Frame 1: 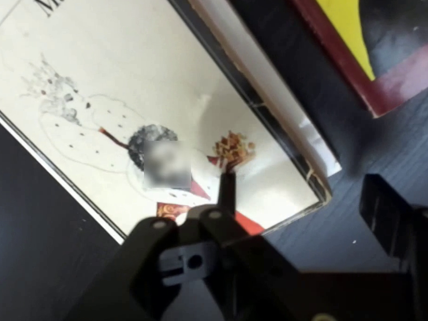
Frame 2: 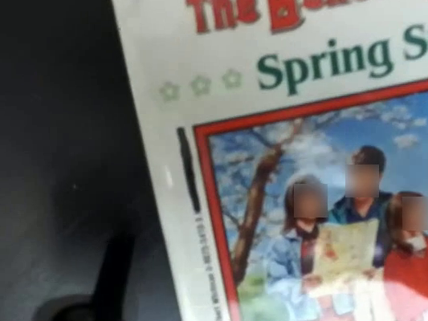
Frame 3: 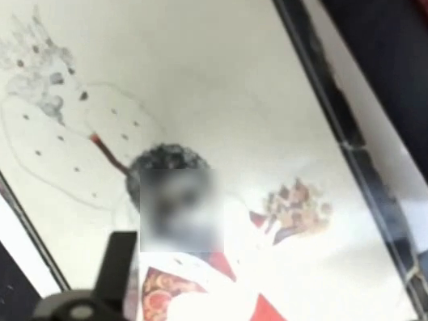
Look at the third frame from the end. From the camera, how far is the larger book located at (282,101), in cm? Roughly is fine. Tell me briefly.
The depth is 16 centimetres.

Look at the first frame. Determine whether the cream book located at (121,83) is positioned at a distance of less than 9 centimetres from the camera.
No

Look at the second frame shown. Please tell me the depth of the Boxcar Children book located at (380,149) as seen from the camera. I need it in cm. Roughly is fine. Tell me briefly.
Approximately 16 centimetres.

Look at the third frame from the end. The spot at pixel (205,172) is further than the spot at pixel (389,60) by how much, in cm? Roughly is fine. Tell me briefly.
That's about 3 centimetres.

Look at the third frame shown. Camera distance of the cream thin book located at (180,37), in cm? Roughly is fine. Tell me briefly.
Looks like 18 centimetres.

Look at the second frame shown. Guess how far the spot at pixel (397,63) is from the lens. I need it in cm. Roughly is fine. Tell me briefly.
The depth is 16 centimetres.

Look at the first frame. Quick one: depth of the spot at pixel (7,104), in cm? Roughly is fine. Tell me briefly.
Close to 19 centimetres.

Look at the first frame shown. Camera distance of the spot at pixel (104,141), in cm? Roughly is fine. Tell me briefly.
I'd estimate 18 centimetres.

